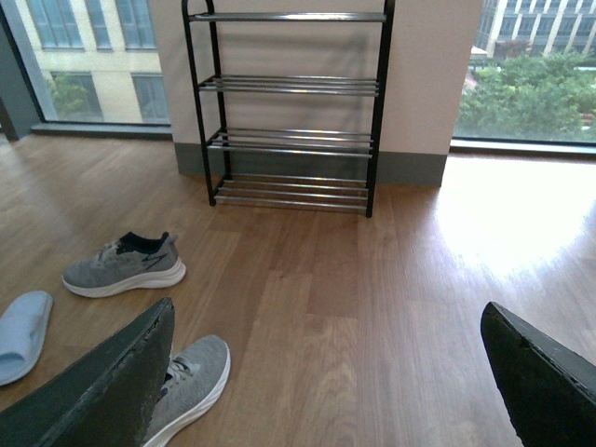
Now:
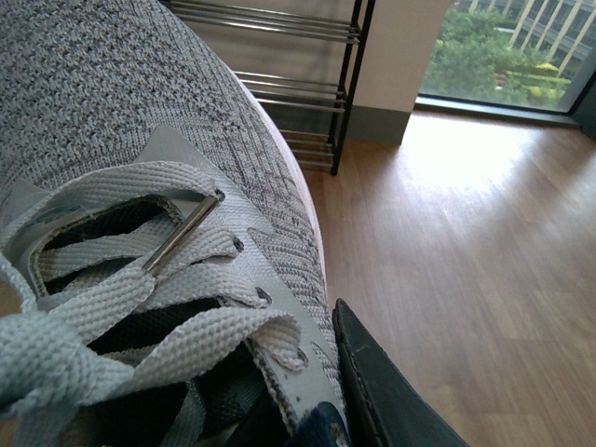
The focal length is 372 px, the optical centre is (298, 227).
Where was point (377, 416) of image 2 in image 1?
on the gripper
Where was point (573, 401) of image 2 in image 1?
out of view
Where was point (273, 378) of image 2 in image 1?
moved
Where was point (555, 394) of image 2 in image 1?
out of view
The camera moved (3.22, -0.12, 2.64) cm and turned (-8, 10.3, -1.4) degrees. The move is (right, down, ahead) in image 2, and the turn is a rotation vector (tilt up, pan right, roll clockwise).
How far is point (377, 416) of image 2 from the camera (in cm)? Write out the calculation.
In image 1: it moves with the camera, so can't triangulate
Depth by eye ≈ 6.1 cm
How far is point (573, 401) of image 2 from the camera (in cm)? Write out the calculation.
In image 1: out of view, so can't triangulate
Depth by eye ≈ 65.3 cm
